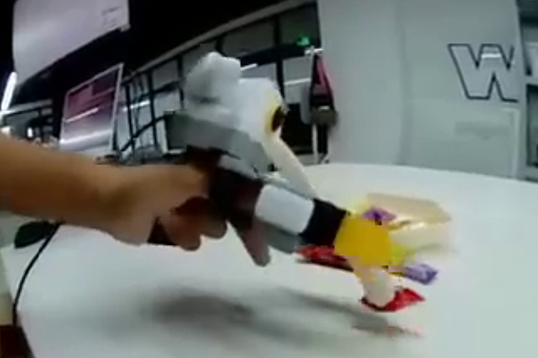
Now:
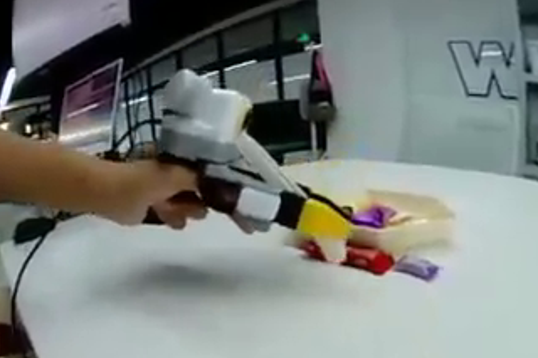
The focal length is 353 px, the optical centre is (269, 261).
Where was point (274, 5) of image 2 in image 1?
[275, 9]
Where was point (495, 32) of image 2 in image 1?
[495, 35]
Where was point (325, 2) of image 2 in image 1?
[325, 5]
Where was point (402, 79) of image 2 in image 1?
[402, 83]
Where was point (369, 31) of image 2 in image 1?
[368, 34]
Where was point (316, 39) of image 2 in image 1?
[317, 43]
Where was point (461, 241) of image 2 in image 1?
[460, 244]
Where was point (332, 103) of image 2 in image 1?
[332, 107]
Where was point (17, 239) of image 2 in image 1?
[18, 243]
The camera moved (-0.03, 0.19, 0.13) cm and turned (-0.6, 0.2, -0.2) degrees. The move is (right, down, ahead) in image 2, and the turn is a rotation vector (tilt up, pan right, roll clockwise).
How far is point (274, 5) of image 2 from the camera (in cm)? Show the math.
Same point in image 1: (275, 9)
Lens distortion: too large to triangulate
Estimated depth ~ 293.7 cm
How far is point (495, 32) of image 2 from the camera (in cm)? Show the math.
Same point in image 1: (495, 35)
Lens distortion: too large to triangulate
Estimated depth ~ 173.9 cm
